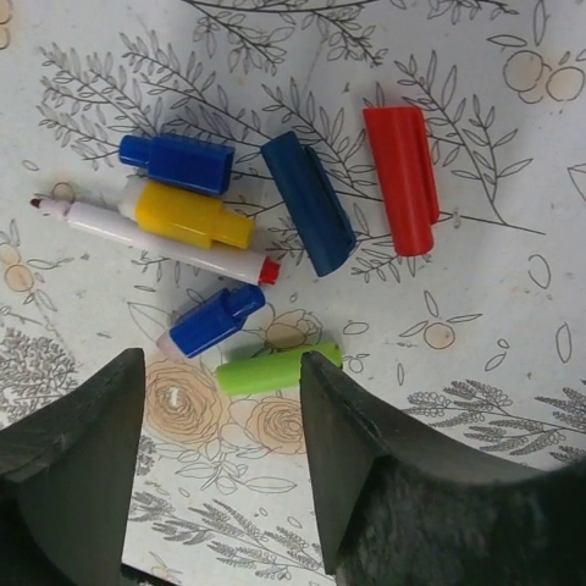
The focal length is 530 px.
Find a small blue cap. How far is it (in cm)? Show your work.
Location: (214, 320)
Edge pixels: (175, 346), (261, 289)
Size in the image = √((261 - 175)² + (346 - 289)²) = 103 px
True size ≈ 3.5 cm
Distance from the camera = focal length · true size / size in the image = 530 · 3.5 / 103 = 18.0 cm
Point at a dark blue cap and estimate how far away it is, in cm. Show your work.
Location: (325, 235)
Edge pixels: (282, 136), (341, 265)
Size in the image = √((341 - 282)² + (265 - 136)²) = 142 px
True size ≈ 4.0 cm
Distance from the camera = focal length · true size / size in the image = 530 · 4.0 / 142 = 14.9 cm
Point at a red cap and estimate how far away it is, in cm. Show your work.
Location: (397, 134)
Edge pixels: (392, 107), (421, 254)
Size in the image = √((421 - 392)² + (254 - 107)²) = 150 px
True size ≈ 4.0 cm
Distance from the camera = focal length · true size / size in the image = 530 · 4.0 / 150 = 14.1 cm
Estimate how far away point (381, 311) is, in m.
0.167
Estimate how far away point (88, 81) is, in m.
0.162
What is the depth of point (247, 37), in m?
0.144
